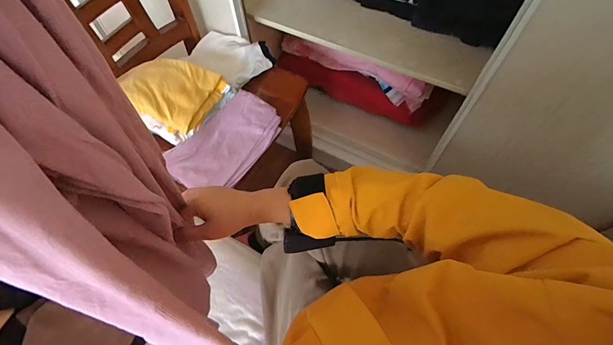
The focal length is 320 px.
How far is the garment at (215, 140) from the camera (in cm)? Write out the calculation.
Endpoints: (178, 183), (272, 106)
True size ≈ 30.7 cm
Apparent size = √((272 - 178)² + (183 - 106)²) = 122 px
Distance = focal length · true size / apparent size = 320 · 30.7 / 122 = 80.5 cm
